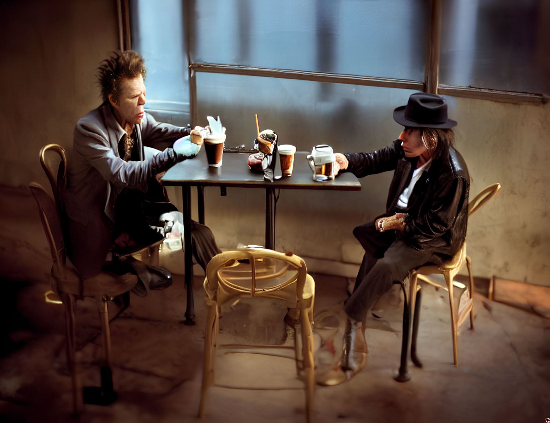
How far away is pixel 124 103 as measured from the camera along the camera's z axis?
2791 mm

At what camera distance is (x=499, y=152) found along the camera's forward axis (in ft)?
10.1

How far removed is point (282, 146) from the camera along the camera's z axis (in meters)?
2.62

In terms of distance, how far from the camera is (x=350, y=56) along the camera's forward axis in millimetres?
3080

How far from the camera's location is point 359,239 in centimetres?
305

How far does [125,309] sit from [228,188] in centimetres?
99

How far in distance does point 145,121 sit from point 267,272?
3.89 feet

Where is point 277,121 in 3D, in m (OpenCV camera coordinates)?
(0.01, -0.55, 3.25)

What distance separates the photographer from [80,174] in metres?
2.80

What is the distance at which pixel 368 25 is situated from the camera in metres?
3.00

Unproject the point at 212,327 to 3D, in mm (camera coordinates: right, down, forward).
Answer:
(-289, 540, 2447)

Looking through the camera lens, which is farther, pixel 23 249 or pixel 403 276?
pixel 23 249

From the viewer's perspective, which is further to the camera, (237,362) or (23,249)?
(23,249)

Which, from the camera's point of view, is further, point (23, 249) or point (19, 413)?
point (23, 249)

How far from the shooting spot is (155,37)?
309 centimetres

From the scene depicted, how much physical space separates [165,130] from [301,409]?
1.72 meters

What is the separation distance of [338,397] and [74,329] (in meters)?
1.52

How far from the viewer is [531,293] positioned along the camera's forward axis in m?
3.27

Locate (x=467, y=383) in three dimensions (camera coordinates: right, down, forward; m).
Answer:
(0.98, 0.88, 2.69)

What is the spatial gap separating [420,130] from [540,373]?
1422 mm

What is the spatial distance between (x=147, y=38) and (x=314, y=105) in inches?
41.7
